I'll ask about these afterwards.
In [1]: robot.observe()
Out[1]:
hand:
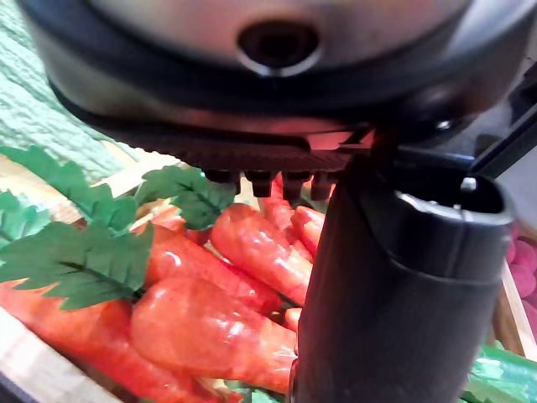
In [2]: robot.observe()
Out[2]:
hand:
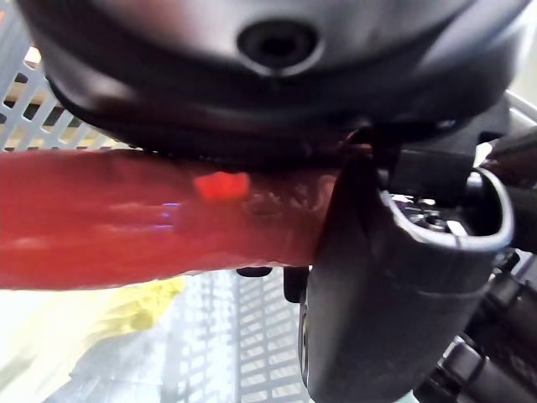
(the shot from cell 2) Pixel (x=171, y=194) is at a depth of 6.7 cm.
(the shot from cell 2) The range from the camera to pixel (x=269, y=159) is 6.9 cm.
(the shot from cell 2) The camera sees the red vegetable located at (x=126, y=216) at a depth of 6.4 cm.
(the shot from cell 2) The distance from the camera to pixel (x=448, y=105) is 4.9 cm.
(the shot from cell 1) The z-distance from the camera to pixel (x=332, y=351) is 6.5 cm.
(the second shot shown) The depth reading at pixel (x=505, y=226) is 4.8 cm.
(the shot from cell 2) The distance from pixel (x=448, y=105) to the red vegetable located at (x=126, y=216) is 7.7 cm.
